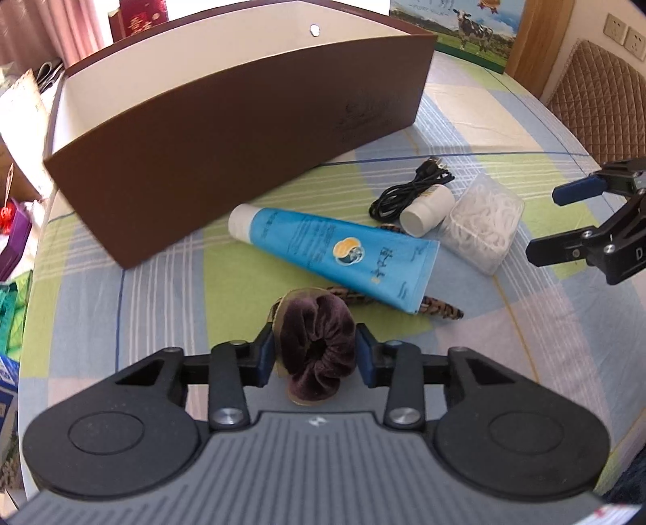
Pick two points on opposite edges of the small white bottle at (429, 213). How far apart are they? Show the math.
True size ≈ 2.7 cm
Edge pixels: (416, 197), (439, 224)
Size in the image = √((439 − 416)² + (224 − 197)²) = 35 px
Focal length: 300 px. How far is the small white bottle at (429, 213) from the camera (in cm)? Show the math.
Depth = focal length × true size / size in the image = 300 × 2.7 / 35 = 23.1 cm
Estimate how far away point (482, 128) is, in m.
0.330
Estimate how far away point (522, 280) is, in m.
0.209
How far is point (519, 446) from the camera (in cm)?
4.4
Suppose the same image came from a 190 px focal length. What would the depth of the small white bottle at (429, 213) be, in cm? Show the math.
Depth = focal length × true size / size in the image = 190 × 2.7 / 35 = 14.7 cm
